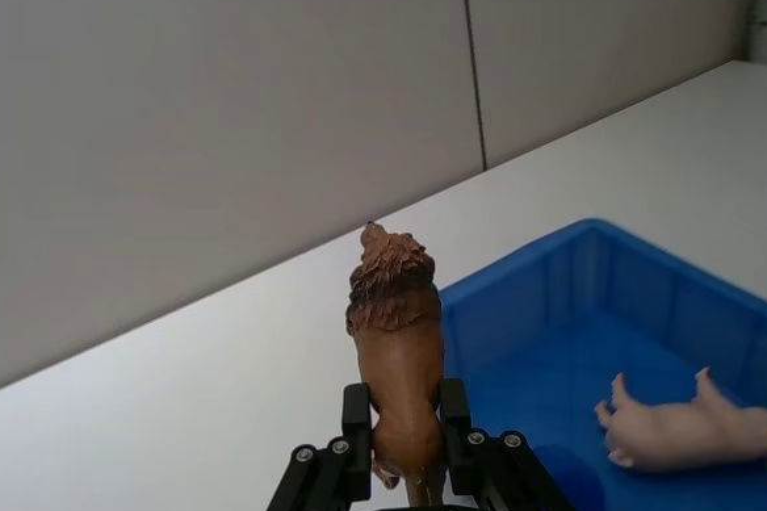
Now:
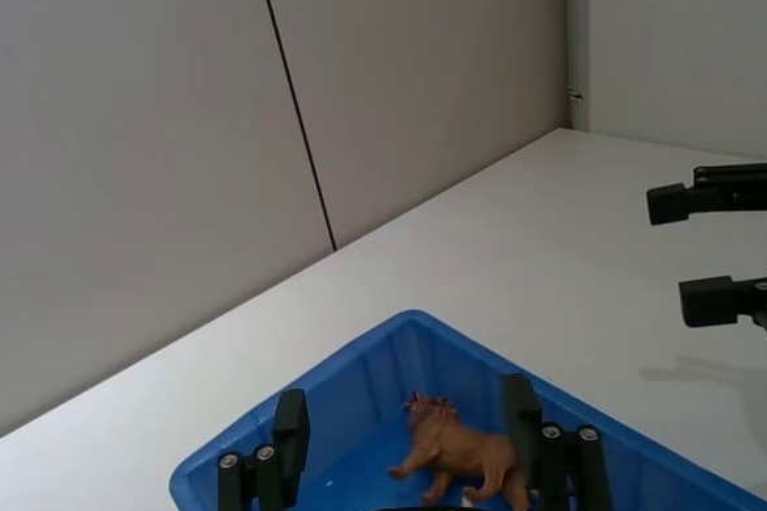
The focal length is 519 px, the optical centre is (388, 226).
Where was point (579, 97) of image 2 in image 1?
[765, 25]
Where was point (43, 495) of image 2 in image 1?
[239, 350]
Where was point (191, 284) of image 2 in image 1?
[354, 187]
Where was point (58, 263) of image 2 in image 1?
[248, 153]
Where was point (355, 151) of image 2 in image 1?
[517, 69]
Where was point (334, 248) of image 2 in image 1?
[484, 168]
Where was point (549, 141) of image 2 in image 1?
[721, 74]
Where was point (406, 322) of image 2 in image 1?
[589, 229]
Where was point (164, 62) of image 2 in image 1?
out of view
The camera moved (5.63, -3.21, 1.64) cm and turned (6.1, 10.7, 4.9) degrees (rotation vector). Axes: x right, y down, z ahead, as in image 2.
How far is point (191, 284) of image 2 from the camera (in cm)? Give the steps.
In image 1: (354, 187)
Lens distortion: small
With the camera's turn undone = (354, 187) rotated by (-6.1, -10.7, -4.9) degrees = (254, 249)
Shift in x = 254 − 191 = 63 px
Pixels from centre = 254 − 388 = -134 px
Depth = (focal length × move right − pixels from centre × move ahead) / shift = (519 × 5.63 − (-134) × 1.64) / 63 = (2921.97 − (-219.76)) / 63 = 3141.73 / 63 = 49.9 cm
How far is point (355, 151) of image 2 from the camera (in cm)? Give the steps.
In image 1: (517, 69)
Lens distortion: small
With the camera's turn undone = (517, 69) rotated by (-6.1, -10.7, -4.9) degrees = (405, 125)
Shift in x = 405 − 355 = 50 px
Pixels from centre = 405 − 388 = 17 px
Depth = (focal length × move right − pixels from centre × move ahead) / shift = (519 × 5.63 − 17 × 1.64) / 50 = (2921.97 − 27.88) / 50 = 2894.09 / 50 = 57.9 cm
